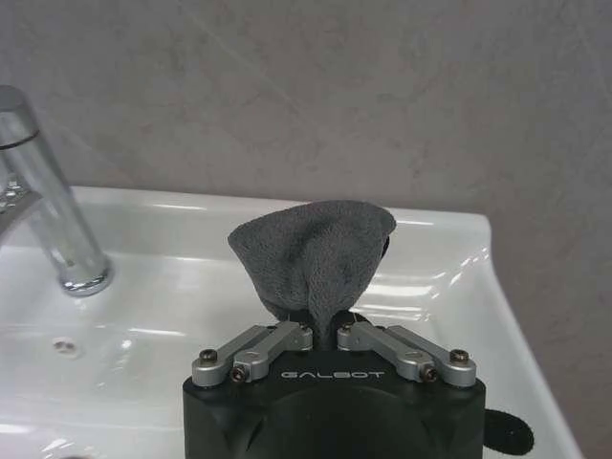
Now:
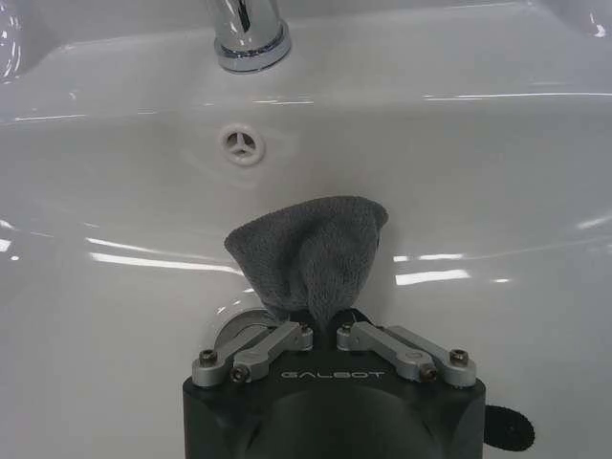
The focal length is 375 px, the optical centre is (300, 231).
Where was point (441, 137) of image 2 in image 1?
[189, 356]
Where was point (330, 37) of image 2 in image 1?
[139, 276]
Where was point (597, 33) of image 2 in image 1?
hidden
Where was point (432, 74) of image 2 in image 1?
[188, 316]
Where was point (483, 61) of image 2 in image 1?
[219, 310]
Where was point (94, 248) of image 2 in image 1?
out of view
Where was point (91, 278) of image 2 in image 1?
out of view
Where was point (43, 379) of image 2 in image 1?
out of view
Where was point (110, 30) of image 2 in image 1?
out of view
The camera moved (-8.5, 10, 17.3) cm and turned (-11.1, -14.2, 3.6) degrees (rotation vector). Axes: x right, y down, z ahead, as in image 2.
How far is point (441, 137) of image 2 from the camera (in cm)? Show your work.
In image 1: (189, 356)
Lens distortion: small
Without the rotation = (189, 356) rotated by (11.1, 14.2, -3.6) degrees = (293, 279)
Shift in x = 293 - 441 = -148 px
Pixels from centre = 293 - 300 = -7 px
Depth = (focal length × move right - pixels from centre × move ahead) / shift = (375 × (-8.5) - (-7) × 17.3) / (-148) = (-3187.5 - (-121.1)) / (-148) = -3066.4 / (-148) = 20.7 cm
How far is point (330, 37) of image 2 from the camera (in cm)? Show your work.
In image 1: (139, 276)
Lens distortion: small
Without the rotation = (139, 276) rotated by (11.1, 14.2, -3.6) degrees = (242, 209)
Shift in y = 209 - 37 = 172 px
Pixels from centre = 209 - 231 = -22 px
Depth = (focal length × move down - pixels from centre × move ahead) / shift = (375 × 10 - (-22) × 17.3) / 172 = (3750 - (-380.6)) / 172 = 4130.6 / 172 = 24.0 cm
